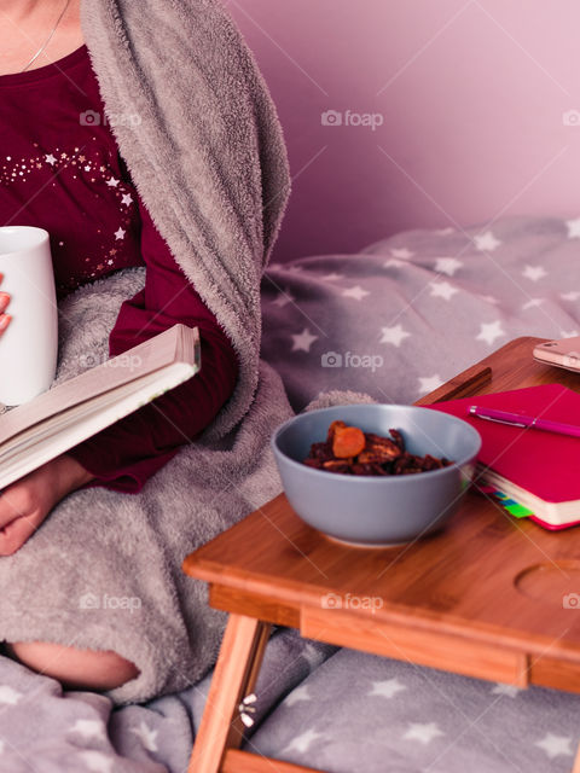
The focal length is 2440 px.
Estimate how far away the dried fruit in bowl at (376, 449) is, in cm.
169.2
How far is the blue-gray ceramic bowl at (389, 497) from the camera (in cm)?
167.8
